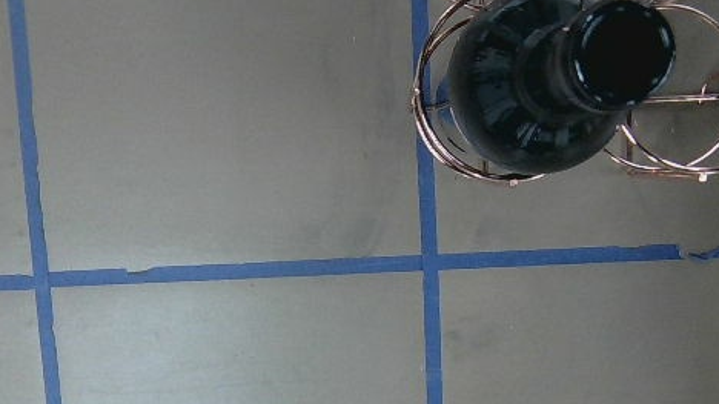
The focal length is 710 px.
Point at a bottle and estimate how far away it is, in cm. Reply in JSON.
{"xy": [550, 66], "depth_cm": 20.6}
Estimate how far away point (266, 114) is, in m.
0.43
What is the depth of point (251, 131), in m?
0.43
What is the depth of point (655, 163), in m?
0.43
